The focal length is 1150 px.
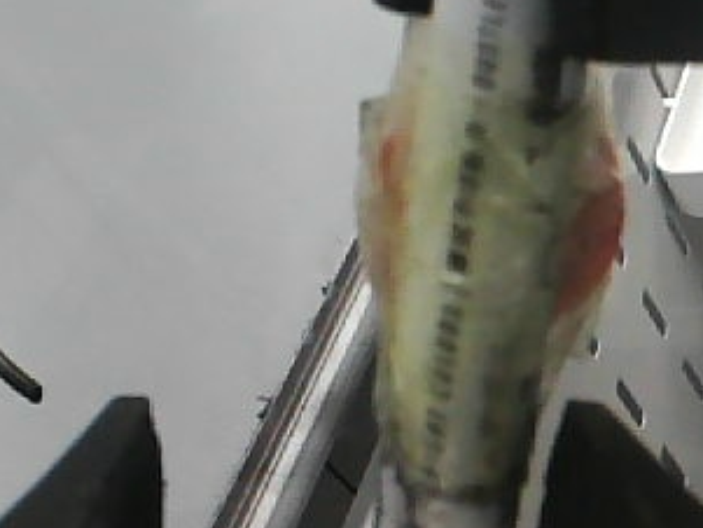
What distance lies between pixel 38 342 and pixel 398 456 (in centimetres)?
12.1

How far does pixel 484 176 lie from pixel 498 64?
10 mm

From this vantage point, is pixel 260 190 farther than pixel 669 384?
No

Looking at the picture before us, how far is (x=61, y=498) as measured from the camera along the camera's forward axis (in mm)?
92

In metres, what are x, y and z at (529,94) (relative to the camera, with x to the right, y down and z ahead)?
(0.015, -0.015, 0.098)

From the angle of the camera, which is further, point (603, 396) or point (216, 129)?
point (603, 396)

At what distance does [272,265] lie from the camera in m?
0.268

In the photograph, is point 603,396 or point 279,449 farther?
point 603,396

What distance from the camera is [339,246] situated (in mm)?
288

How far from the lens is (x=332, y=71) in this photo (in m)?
0.288

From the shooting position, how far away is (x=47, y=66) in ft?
0.729

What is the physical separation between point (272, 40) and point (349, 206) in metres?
0.047

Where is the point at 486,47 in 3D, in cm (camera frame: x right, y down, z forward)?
(1.2, -1.9, 9.8)

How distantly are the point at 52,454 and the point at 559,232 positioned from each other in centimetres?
14.4

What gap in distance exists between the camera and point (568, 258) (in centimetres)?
10.9

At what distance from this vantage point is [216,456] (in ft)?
0.831

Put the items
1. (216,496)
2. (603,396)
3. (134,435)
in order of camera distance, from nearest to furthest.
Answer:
(134,435)
(216,496)
(603,396)

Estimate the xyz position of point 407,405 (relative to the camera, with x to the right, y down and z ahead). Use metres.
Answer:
(0.005, 0.013, 0.113)

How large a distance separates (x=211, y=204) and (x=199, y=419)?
0.046 metres

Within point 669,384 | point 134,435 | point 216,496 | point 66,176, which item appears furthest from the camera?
point 669,384

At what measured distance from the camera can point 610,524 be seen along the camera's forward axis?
9.5 centimetres

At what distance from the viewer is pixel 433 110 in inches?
4.07

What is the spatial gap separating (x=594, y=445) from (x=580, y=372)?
0.967ft
